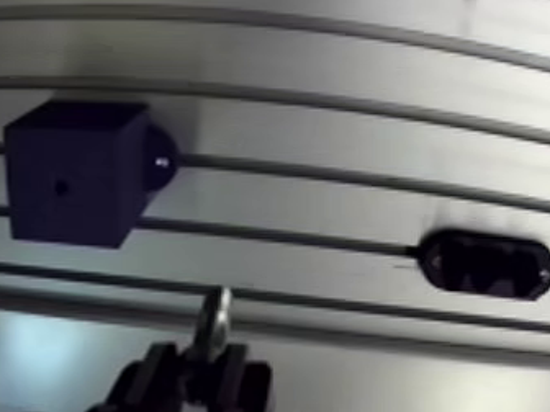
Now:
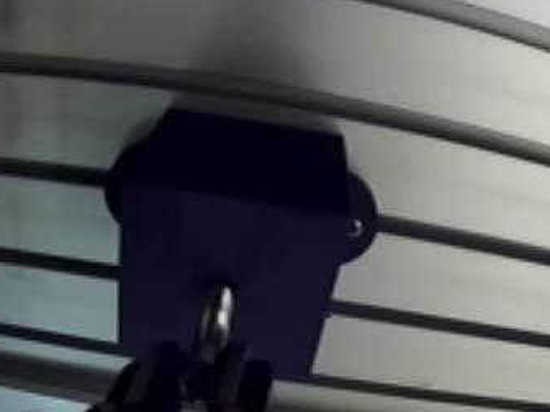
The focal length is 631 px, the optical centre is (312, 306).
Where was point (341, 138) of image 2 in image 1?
[147, 105]
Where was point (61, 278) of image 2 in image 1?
[1, 221]
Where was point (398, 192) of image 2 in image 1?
[195, 137]
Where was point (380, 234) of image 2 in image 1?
[183, 168]
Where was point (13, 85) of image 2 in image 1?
out of view
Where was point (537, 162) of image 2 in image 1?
[284, 103]
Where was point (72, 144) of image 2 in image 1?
[0, 129]
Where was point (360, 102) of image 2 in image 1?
[161, 82]
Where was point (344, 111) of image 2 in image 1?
[156, 89]
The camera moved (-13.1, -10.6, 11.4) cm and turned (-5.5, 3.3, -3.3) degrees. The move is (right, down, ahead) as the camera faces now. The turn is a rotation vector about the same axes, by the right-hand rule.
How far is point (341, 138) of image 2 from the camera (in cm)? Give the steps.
Same point in image 1: (147, 105)
Lens distortion: too large to triangulate
Depth by eye ≈ 25.0 cm
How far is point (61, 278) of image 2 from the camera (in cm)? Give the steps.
Same point in image 1: (1, 221)
Lens distortion: too large to triangulate
Depth by eye ≈ 29.6 cm
